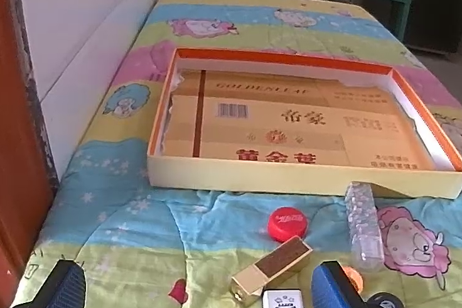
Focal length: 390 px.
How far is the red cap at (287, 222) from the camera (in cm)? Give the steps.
Physical size ≈ 3.2 cm
Edges: (267, 229), (306, 217)
Size in the image = √((306 − 267)² + (229 − 217)²) = 41 px
Depth = focal length × physical size ÷ size in the image = 390 × 3.2 ÷ 41 = 30.4 cm
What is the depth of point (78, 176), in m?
0.336
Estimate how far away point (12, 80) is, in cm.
24.3
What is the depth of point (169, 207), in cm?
31.4
